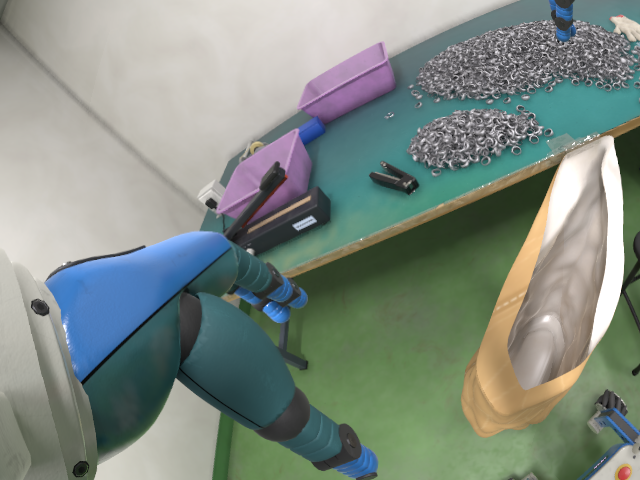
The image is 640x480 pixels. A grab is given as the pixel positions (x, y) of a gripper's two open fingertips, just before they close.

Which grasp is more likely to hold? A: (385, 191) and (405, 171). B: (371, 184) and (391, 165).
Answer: A

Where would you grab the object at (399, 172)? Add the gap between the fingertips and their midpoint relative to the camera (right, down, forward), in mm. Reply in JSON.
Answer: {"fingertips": [[384, 192], [406, 170]], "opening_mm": 77, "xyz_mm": [177, -138, 705]}

